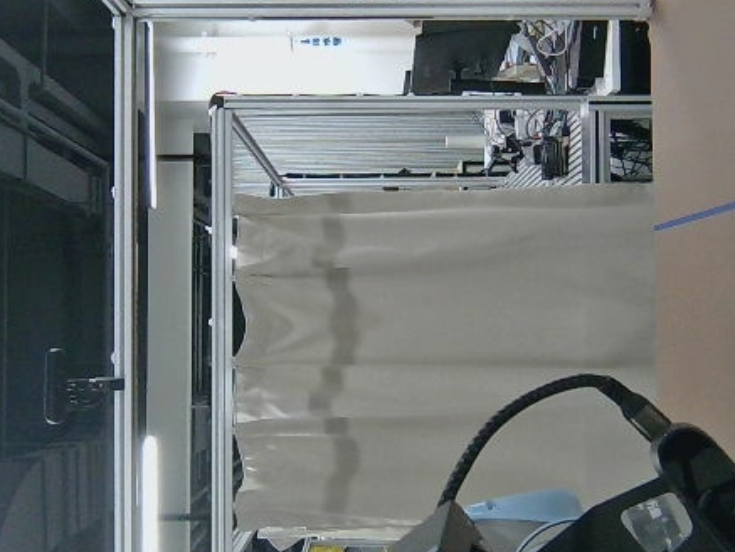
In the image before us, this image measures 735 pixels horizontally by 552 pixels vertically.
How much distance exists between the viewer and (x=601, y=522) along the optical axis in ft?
1.018

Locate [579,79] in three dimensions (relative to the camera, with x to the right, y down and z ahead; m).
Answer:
(0.562, -0.519, 2.068)

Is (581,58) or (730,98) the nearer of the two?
(730,98)

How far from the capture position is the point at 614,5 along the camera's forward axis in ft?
4.396

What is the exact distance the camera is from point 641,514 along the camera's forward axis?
30.2 cm

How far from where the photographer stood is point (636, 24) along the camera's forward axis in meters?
1.970

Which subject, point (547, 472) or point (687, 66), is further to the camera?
point (547, 472)

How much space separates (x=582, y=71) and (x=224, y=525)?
4.890ft

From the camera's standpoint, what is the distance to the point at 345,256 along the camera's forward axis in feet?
6.392

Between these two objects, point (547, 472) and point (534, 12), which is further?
point (547, 472)

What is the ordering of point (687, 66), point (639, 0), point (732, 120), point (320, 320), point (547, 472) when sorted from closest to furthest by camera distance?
point (732, 120) → point (687, 66) → point (639, 0) → point (547, 472) → point (320, 320)

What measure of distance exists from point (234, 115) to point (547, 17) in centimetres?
95.7

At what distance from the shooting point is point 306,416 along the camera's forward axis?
1.921m

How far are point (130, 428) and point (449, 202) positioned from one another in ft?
3.199

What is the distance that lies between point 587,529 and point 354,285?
1.645m

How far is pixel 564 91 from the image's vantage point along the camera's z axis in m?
2.167

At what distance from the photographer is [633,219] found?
6.314 feet

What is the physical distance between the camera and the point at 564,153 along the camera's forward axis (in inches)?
84.86

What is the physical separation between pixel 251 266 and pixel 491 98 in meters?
0.768

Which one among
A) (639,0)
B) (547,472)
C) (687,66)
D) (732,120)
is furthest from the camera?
(547,472)

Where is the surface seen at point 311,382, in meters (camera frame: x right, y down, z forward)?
(-0.139, 0.268, 1.942)

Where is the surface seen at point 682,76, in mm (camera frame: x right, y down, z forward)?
(493, -312, 1219)

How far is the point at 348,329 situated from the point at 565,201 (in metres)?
0.628
